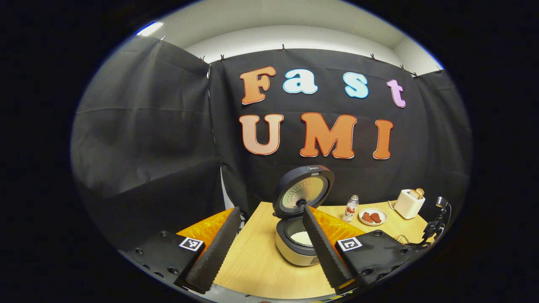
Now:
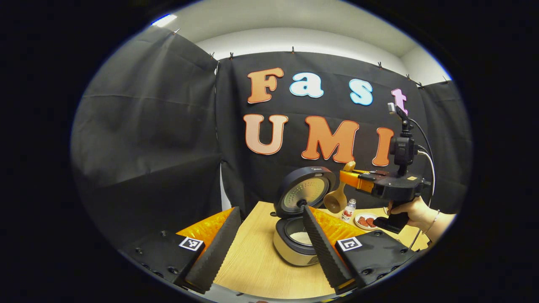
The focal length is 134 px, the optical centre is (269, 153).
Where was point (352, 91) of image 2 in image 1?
[346, 85]
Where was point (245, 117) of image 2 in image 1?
[240, 118]
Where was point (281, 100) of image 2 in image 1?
[276, 99]
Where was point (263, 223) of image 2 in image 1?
[266, 224]
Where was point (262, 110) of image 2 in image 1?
[257, 110]
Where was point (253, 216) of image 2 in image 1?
[256, 218]
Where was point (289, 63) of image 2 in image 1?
[280, 61]
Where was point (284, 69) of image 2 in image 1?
[275, 67]
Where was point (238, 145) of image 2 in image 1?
[236, 147]
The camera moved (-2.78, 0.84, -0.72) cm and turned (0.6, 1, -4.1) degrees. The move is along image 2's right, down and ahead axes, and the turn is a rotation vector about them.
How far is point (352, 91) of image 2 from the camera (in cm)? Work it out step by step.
In image 1: (346, 85)
Lens distortion: too large to triangulate
Estimated depth ≈ 71.8 cm
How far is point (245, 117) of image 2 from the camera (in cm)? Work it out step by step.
In image 1: (240, 118)
Lens distortion: too large to triangulate
Estimated depth ≈ 93.8 cm
